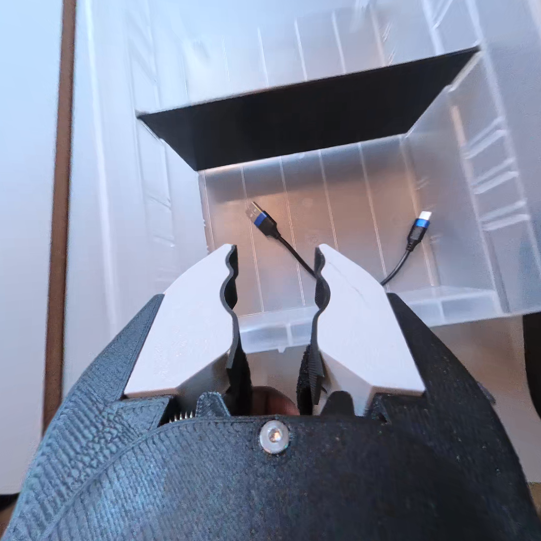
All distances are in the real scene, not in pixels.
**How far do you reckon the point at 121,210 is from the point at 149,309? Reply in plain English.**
About 2.6 in, straight-line.

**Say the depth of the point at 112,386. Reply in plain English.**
Its depth is about 2.5 in.

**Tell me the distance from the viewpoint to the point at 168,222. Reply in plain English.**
Looks like 6.4 in.

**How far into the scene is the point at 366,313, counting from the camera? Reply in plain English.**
The point at 366,313 sits about 3.3 in away.

